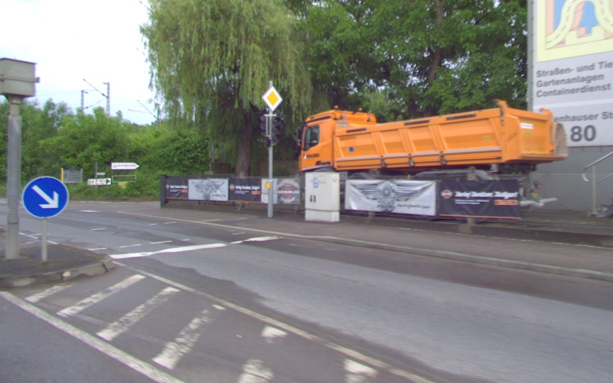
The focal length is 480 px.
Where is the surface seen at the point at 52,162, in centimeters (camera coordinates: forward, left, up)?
(3831, 1905, 217)

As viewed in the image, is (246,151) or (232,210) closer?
(232,210)

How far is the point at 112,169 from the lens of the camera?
38.9 m

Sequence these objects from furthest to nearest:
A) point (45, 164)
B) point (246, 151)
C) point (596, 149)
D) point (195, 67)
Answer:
point (45, 164), point (246, 151), point (195, 67), point (596, 149)

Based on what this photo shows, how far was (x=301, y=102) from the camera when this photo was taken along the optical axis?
20644 millimetres

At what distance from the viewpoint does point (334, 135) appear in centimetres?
1560

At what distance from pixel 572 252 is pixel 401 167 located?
5822mm

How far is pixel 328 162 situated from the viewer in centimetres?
1576

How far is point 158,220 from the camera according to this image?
17.2 metres

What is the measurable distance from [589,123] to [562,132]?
194 centimetres

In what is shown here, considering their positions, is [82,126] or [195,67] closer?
[195,67]

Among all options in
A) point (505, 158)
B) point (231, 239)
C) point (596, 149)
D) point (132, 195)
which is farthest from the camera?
point (132, 195)

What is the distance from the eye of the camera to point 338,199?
44.2ft

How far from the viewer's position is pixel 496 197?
396 inches

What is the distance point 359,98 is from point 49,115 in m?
27.0

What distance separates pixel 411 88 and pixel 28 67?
1765 cm

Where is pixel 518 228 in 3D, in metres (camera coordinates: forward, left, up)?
(10.64, -4.83, -0.84)

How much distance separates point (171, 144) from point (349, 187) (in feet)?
105

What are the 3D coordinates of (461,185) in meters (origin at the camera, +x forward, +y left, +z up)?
(10.73, -3.54, 0.13)

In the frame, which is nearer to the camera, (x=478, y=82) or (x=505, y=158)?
(x=505, y=158)

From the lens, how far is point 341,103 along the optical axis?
2899 cm

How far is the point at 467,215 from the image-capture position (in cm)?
1065

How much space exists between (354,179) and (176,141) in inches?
1250
